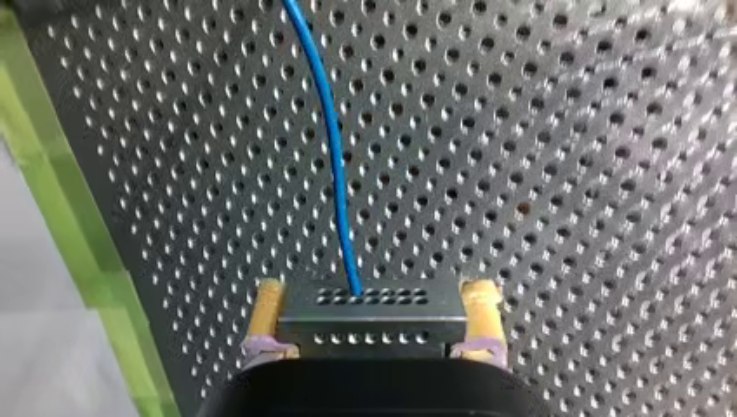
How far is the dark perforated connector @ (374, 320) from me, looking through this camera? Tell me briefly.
In this image, the depth of the dark perforated connector @ (374, 320) is roughly 11 centimeters.

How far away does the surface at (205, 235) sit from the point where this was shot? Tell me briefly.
The surface at (205, 235) sits 38 centimeters from the camera.

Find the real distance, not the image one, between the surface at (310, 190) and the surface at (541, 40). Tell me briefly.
Measured point to point, the surface at (310, 190) and the surface at (541, 40) are 17 centimeters apart.

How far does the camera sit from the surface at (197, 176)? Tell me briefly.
The distance from the camera to the surface at (197, 176) is 36 centimeters.

